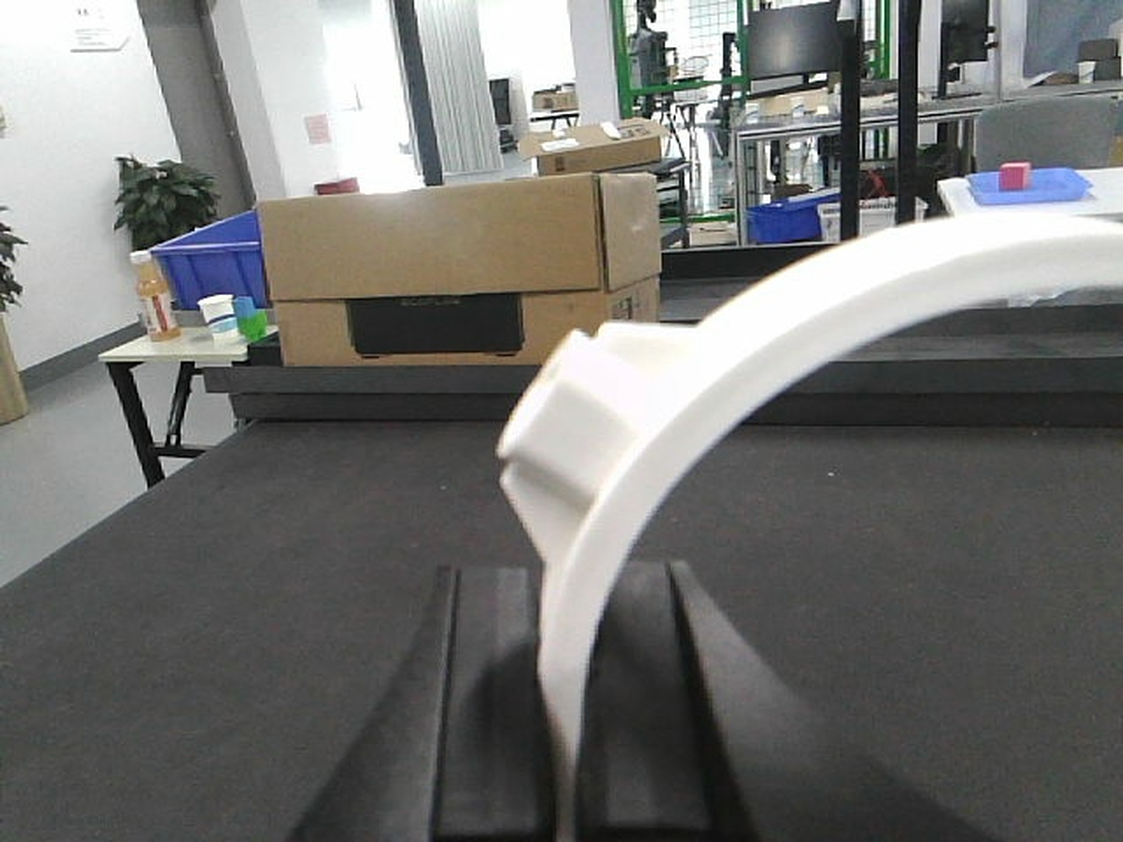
Input: Give me a length estimate for the cardboard box at x=465, y=272.
Output: 509 mm.
Input: Looking at the cardboard box at x=465, y=272, how wide is it?
Output: 214 mm.
Input: Depth of the white curved PVC pipe from the viewer?
Output: 87 mm.
